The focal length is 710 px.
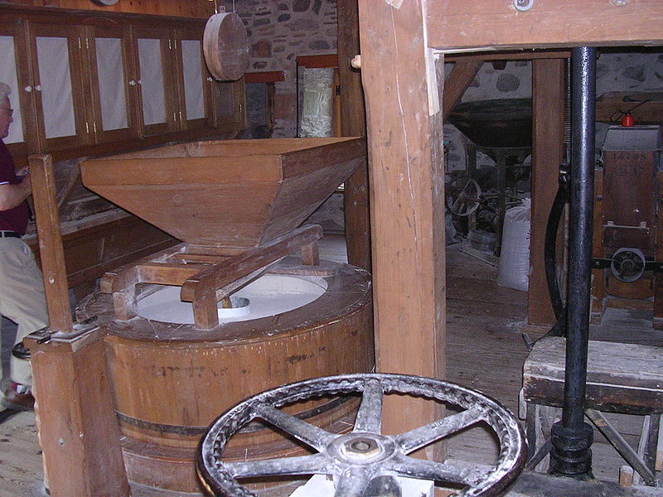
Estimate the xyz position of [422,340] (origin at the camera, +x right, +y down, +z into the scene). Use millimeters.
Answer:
(304, 310, 2381)

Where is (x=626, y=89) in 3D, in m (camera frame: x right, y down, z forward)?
(2.95, -1.59, 7.09)

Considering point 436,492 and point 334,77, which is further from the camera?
point 334,77

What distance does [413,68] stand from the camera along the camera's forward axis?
218 cm

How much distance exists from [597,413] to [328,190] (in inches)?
71.9

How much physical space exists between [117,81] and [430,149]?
3705mm

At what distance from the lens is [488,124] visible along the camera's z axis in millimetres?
7207

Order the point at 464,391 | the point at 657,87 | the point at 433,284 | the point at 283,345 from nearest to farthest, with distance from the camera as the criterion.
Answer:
1. the point at 464,391
2. the point at 433,284
3. the point at 283,345
4. the point at 657,87

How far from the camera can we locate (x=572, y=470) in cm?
242

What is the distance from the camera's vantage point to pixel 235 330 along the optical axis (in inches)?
126

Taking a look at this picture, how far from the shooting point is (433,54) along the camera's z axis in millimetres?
2199

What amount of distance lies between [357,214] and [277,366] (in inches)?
67.6

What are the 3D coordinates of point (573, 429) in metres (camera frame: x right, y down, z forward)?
(0.83, 0.62, 2.42)

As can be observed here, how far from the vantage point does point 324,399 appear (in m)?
3.39

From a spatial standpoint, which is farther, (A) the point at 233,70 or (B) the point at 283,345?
(A) the point at 233,70

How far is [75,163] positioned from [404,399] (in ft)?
11.1

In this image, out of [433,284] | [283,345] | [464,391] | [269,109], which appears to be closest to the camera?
[464,391]

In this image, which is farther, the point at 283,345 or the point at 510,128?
the point at 510,128

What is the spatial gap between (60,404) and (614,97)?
230 inches

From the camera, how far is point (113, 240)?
5590mm

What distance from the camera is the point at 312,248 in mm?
4133

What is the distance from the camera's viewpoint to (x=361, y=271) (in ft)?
13.4

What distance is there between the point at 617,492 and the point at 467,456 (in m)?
1.18
